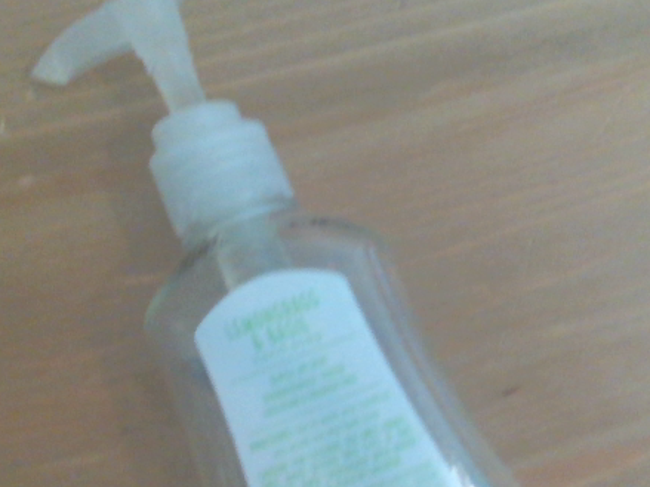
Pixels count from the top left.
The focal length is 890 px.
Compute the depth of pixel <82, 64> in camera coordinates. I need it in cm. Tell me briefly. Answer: Depth: 21.9 cm.
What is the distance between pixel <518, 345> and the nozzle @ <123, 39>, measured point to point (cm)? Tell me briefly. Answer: Estimated: 11.9 cm.
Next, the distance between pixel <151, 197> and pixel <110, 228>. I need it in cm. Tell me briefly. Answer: roughly 1.2 cm
